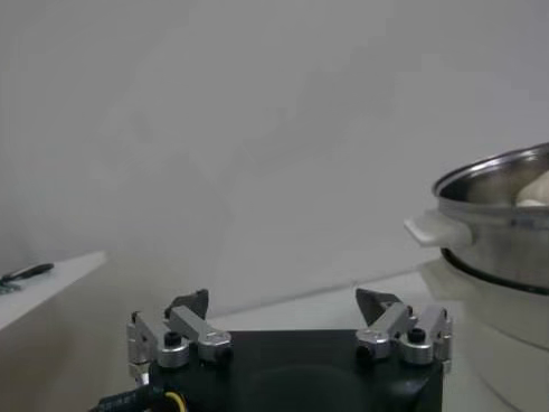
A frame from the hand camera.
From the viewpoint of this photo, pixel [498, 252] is 12.5 in away.
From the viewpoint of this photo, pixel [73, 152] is 28.5 in away.
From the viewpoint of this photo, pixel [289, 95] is 26.9 in away.
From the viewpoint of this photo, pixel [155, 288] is 30.2 in away.
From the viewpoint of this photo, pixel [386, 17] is 25.6 in away.
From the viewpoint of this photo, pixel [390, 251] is 28.5 in away.
